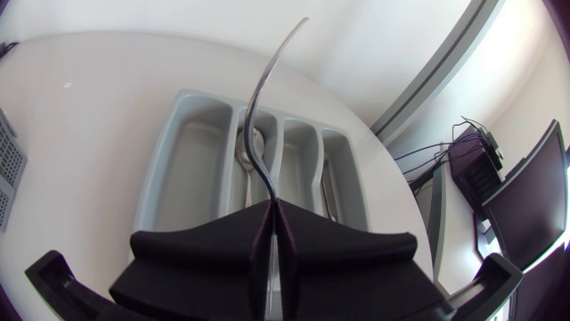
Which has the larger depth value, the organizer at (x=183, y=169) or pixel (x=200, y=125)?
Pixel (x=200, y=125).

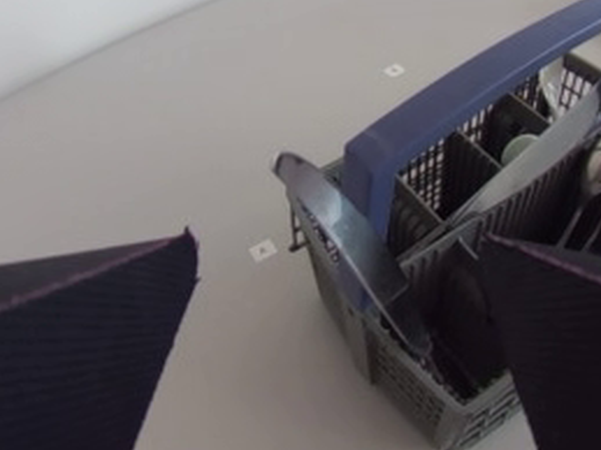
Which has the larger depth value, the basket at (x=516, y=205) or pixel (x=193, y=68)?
Pixel (x=193, y=68).

